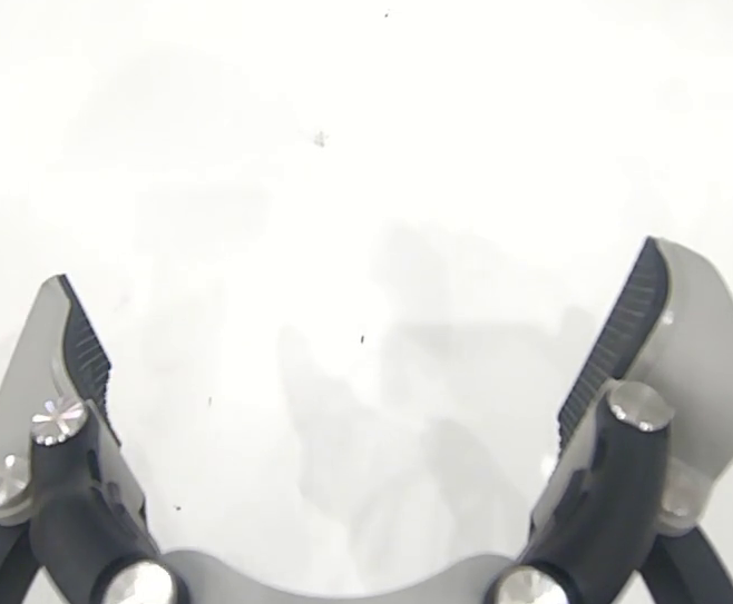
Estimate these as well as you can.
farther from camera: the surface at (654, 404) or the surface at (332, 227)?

the surface at (332, 227)

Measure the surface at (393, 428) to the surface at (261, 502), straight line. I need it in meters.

0.065 m

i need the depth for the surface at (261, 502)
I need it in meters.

0.232 m

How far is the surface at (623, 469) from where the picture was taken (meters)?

0.076 m

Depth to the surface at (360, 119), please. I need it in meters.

0.266 m

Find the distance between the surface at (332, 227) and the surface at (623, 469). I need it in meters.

0.195 m

